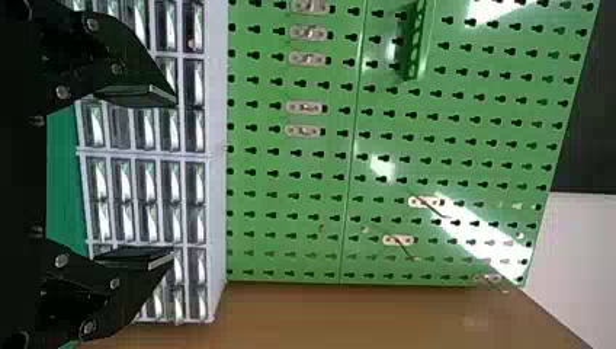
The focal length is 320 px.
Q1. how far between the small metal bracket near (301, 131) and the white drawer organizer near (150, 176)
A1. 36cm

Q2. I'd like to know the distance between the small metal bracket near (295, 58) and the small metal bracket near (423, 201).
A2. 49cm

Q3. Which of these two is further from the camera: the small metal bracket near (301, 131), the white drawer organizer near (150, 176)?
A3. the small metal bracket

